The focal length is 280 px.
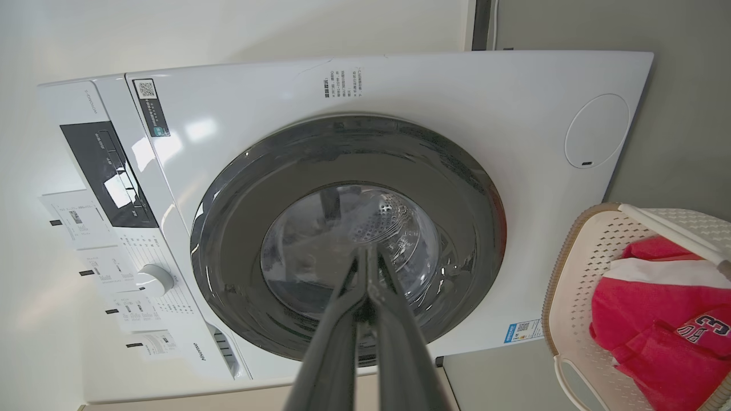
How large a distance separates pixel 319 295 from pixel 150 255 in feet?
0.95

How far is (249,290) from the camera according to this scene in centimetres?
45.5

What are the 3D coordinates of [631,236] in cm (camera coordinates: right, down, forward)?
(39.4, 4.4, 39.4)

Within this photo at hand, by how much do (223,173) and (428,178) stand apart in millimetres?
258

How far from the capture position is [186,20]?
58.1cm

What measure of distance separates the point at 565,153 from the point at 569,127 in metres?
0.04

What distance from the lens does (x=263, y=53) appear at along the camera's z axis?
24.85 inches

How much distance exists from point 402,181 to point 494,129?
0.482ft

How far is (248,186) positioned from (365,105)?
180 mm

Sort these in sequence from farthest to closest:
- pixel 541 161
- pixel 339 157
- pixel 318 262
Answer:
pixel 318 262, pixel 541 161, pixel 339 157

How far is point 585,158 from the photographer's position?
0.42 m

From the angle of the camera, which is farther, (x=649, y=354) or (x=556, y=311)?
(x=556, y=311)

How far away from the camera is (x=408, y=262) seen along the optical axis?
504 millimetres

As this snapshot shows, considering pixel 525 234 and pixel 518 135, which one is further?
pixel 525 234

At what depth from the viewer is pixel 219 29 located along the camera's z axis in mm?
597

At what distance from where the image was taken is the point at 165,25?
581 mm

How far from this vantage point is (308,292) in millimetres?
522

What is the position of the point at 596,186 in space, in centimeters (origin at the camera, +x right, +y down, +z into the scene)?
(38.0, -3.2, 44.4)

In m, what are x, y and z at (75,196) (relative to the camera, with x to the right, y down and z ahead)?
(-0.440, -0.016, 0.404)

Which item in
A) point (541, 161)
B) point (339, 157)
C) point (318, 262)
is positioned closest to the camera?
point (339, 157)

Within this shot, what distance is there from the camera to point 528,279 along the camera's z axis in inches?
21.16

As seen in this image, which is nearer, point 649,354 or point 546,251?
point 649,354

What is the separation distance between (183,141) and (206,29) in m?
0.40
